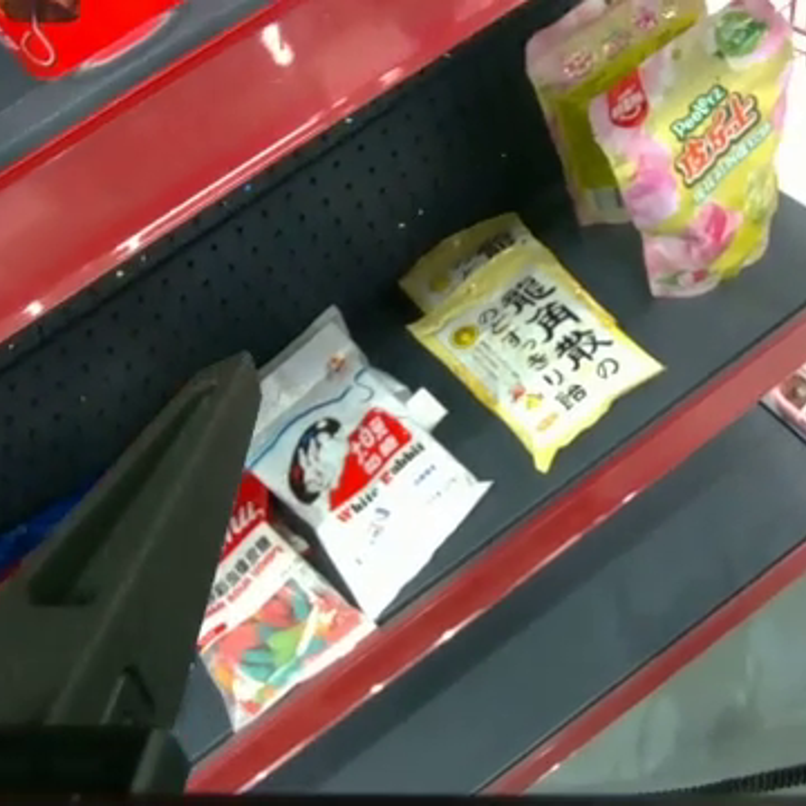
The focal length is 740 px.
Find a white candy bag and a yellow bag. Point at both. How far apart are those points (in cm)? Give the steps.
White candy bag: pixel (363, 475), depth ≈ 58.8 cm
Yellow bag: pixel (538, 336), depth ≈ 62.4 cm
Gap in the image plane ≈ 18.1 cm
Depth gap = 62.4 - 58.8 = 3.6 cm
Distance = √(gap in the image plane² + depth gap²) = √(18.1² + 3.6²) = 18.5 cm
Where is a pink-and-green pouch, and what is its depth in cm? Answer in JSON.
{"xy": [706, 135], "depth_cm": 54.4}
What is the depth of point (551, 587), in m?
0.948
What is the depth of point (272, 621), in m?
0.565
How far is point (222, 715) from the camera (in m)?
0.557
